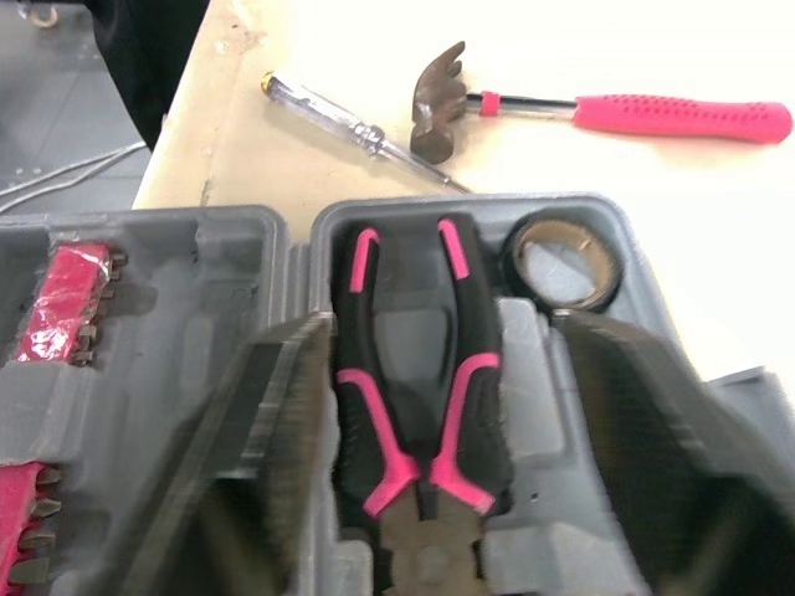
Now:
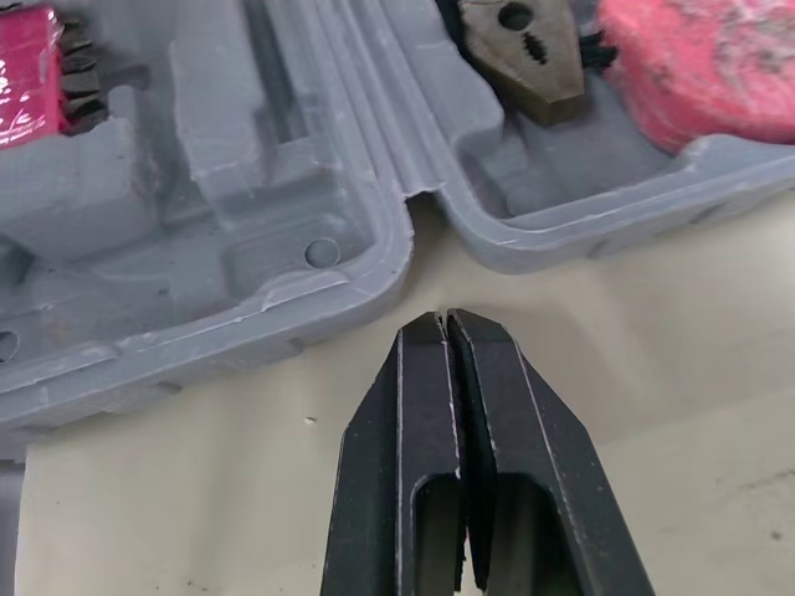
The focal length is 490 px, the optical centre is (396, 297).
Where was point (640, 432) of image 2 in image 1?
out of view
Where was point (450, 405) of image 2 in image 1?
on the gripper
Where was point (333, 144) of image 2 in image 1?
out of view
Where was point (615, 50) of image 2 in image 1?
out of view
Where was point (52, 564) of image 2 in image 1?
out of view
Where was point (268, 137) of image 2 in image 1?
out of view
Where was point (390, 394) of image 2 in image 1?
on the gripper
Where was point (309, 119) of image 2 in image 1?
out of view
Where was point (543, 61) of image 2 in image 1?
out of view
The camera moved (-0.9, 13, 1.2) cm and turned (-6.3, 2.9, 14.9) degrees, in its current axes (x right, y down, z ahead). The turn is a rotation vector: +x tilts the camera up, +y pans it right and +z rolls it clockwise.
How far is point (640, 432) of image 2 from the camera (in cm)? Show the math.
In image 1: out of view, so can't triangulate
Depth ≈ 9.7 cm
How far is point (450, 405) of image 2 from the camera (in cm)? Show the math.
In image 1: it moves with the camera, so can't triangulate
Depth ≈ 6.6 cm
